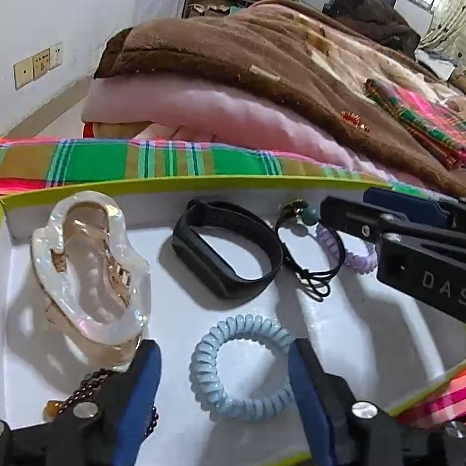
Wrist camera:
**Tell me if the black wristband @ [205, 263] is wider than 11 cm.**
no

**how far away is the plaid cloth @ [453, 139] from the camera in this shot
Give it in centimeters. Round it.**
49 cm

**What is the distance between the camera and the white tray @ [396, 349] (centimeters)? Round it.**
18 cm

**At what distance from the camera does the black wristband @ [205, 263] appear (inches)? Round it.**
7 in

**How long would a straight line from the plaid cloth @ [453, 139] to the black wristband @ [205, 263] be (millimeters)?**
607 mm

